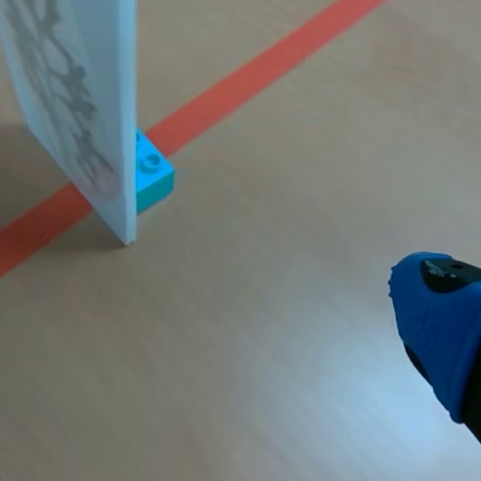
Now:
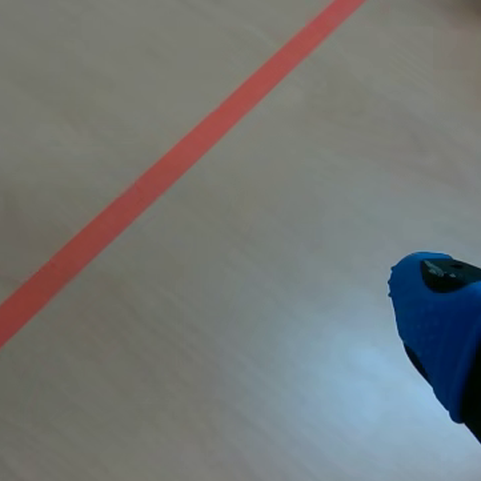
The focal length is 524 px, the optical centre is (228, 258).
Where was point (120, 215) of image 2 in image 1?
hidden
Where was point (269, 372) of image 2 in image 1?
[300, 380]
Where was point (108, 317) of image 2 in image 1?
[102, 285]
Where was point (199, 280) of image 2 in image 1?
[222, 252]
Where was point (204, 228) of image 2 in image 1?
[236, 189]
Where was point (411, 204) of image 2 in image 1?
out of view
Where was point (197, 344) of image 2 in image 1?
[212, 333]
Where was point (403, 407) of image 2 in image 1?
[468, 446]
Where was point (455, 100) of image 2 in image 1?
out of view
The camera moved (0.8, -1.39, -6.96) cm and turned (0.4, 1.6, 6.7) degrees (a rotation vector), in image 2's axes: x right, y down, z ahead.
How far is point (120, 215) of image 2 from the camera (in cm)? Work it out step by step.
In image 1: hidden, so can't triangulate
Estimated depth ≈ 33.9 cm
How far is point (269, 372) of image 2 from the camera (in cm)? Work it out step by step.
In image 1: (300, 380)
Lens distortion: small
Corrected for the turn = (300, 380) rotated by (-0.4, -1.6, -6.7) degrees = (299, 375)
Disparity in x = 299 − 269 = 30 px
Pixels from centre = 299 − 228 = 71 px
Depth = (focal length × move right − pixels from centre × move ahead) / disparity = (524 × 0.8 − 71 × (-6.96)) / 30 = (419.2 − (-494.16)) / 30 = 913.36 / 30 = 30.4 cm
